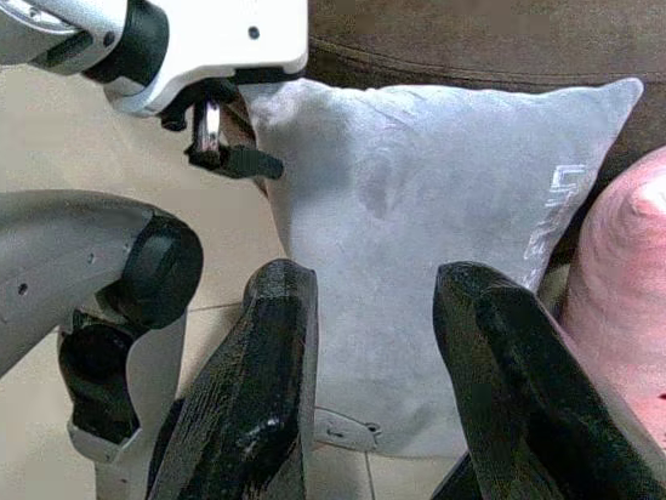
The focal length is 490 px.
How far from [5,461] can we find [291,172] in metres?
0.509

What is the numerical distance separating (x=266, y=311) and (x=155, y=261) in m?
0.284

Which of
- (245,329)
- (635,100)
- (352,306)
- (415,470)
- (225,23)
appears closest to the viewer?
(245,329)

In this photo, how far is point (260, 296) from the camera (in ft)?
0.258

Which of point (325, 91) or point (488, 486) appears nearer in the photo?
point (488, 486)

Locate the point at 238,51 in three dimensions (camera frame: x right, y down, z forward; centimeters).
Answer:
(-4.4, -9.1, 22.1)

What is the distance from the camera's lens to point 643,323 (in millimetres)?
362

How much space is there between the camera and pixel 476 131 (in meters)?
0.325

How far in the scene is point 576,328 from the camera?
0.444 metres

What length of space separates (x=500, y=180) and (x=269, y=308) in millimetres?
298

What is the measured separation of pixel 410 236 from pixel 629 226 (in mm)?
148

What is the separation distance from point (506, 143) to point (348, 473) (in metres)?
0.422

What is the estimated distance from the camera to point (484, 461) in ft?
0.255

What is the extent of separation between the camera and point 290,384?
0.063 metres

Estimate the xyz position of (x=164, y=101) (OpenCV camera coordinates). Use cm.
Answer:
(-8.3, -7.3, 23.7)

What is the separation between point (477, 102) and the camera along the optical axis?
318 millimetres

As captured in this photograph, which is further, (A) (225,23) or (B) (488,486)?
(A) (225,23)

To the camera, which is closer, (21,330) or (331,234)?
(21,330)

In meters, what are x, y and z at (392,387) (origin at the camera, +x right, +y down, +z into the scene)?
(0.051, 0.120, 0.417)

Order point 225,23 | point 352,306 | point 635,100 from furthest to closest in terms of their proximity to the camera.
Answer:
point 352,306, point 635,100, point 225,23

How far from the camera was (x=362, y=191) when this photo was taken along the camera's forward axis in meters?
0.360

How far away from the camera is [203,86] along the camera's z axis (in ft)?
0.798

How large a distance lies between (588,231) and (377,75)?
0.204m
